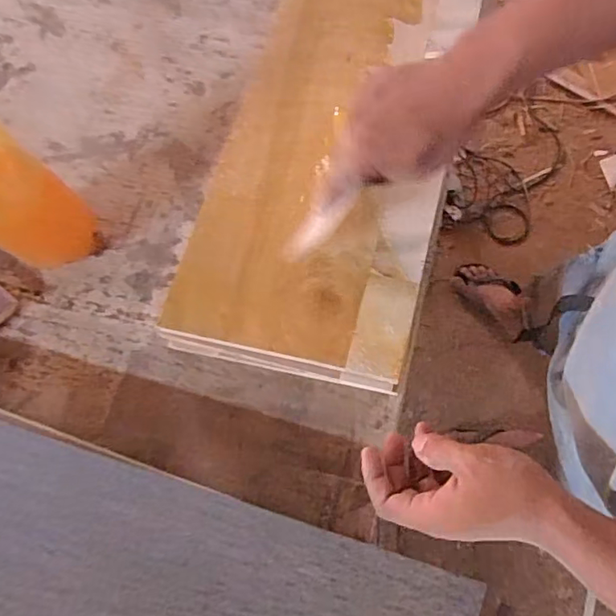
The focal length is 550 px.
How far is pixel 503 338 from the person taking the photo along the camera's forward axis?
132.0 cm

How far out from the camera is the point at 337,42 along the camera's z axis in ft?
1.99

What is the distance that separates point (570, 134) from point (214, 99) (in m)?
1.20

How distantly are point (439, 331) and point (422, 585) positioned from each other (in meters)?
0.95

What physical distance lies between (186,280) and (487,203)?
1108mm

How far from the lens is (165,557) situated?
502mm

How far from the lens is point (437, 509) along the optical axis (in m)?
0.39

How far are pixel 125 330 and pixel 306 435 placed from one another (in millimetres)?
215

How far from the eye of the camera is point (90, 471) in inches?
20.73

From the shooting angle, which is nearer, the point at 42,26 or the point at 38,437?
the point at 38,437

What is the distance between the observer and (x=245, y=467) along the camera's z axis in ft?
1.81

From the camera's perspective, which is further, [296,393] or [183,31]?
[183,31]

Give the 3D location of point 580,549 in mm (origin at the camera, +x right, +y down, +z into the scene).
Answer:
(179, 157, 339)

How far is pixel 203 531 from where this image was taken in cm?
50.1

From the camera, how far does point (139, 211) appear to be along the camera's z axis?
0.64 meters

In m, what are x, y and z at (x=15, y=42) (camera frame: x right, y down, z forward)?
(-0.347, -0.332, 0.732)

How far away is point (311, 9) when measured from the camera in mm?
622

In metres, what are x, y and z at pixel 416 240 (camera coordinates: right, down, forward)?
(0.112, -0.069, 0.529)

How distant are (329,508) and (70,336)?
1.027 feet

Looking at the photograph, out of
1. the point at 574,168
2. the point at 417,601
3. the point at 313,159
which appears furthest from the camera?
the point at 574,168

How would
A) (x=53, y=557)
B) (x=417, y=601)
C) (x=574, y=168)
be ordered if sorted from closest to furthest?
(x=417, y=601) → (x=53, y=557) → (x=574, y=168)

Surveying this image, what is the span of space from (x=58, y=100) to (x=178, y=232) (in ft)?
0.78

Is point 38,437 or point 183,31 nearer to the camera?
point 38,437
